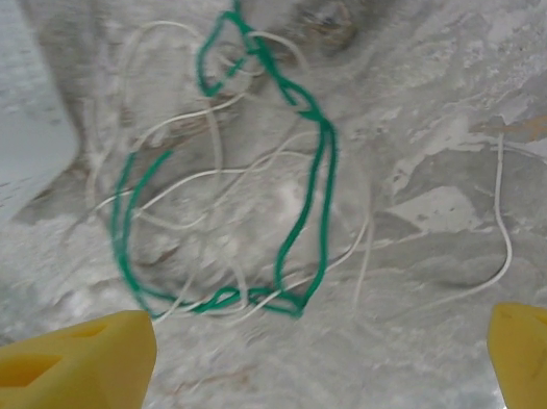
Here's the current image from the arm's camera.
How far does the hand have to reach forward to get level with the white basket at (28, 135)? A rough figure will do.
Answer:
14 cm
You're trying to reach the white basket. Move left or right?
Answer:
Left
